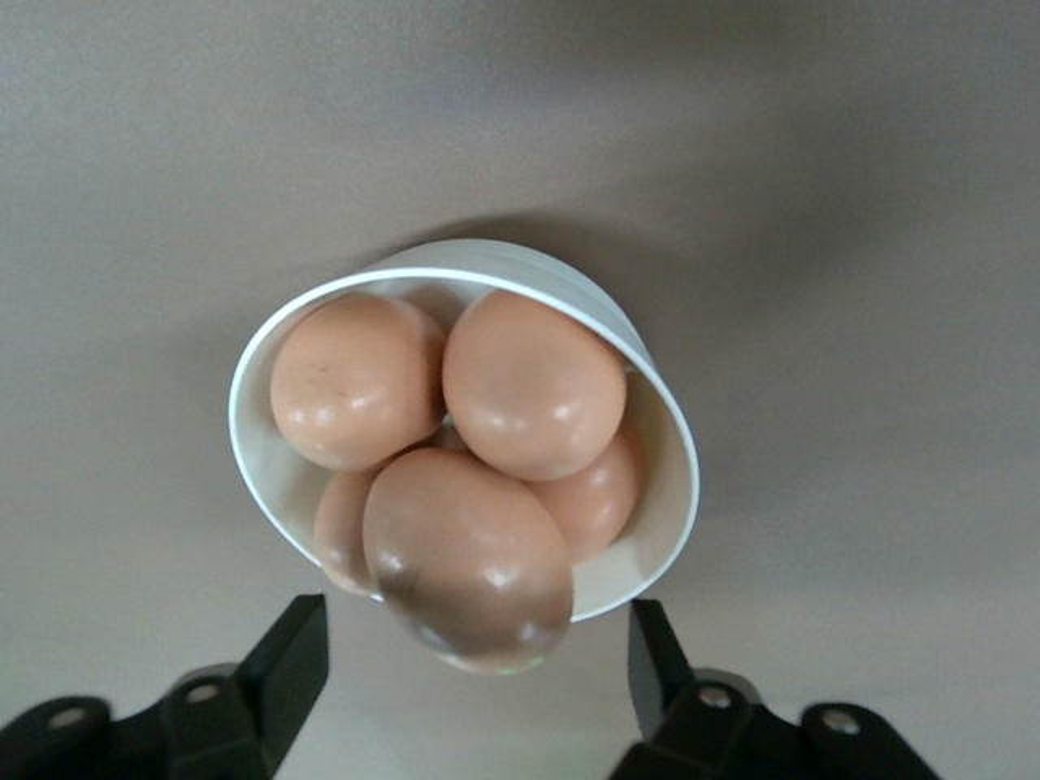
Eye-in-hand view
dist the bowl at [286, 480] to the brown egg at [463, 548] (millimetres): 70
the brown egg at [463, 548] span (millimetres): 57
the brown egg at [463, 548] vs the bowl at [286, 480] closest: brown egg
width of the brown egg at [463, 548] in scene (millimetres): 40
